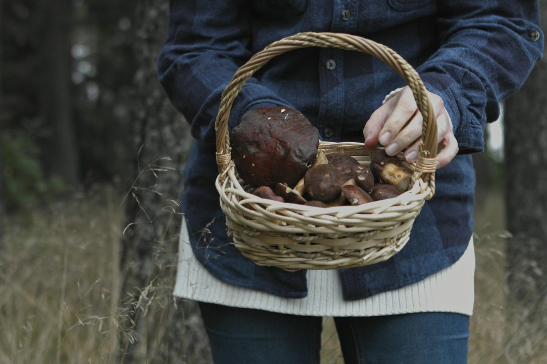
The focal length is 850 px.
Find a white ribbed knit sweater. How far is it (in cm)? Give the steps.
Position in the image: (328, 290)
Opposite edges: (175, 286), (473, 295)
Size in pixels = sqrt((473 - 175)^2 + (295 - 286)^2) = 298 px
True size: about 43.9 cm
Depth = focal length * true size / size in pixels = 850 * 43.9 / 298 = 125.2 cm
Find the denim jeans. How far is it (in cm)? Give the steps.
Position in the image: (352, 335)
Opposite edges: (208, 335), (466, 341)
Size in pixels = sqrt((466 - 208)^2 + (341 - 335)^2) = 258 px
True size: about 38.7 cm
Depth = focal length * true size / size in pixels = 850 * 38.7 / 258 = 127.5 cm
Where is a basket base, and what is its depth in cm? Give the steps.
Position in the image: (320, 258)
Opposite edges: (241, 253), (404, 245)
Size in pixels = sqrt((404 - 241)^2 + (253 - 245)^2) = 163 px
True size: about 20.5 cm
Depth = focal length * true size / size in pixels = 850 * 20.5 / 163 = 106.9 cm
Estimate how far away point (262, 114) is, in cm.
116.6
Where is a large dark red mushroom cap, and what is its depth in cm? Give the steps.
Position in the image: (274, 146)
Opposite edges: (232, 156), (317, 137)
Size in pixels = sqrt((317 - 232)^2 + (156 - 137)^2) = 87 px
True size: about 11.8 cm
Depth = focal length * true size / size in pixels = 850 * 11.8 / 87 = 115.3 cm
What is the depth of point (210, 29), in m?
1.324
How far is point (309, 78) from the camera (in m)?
1.298
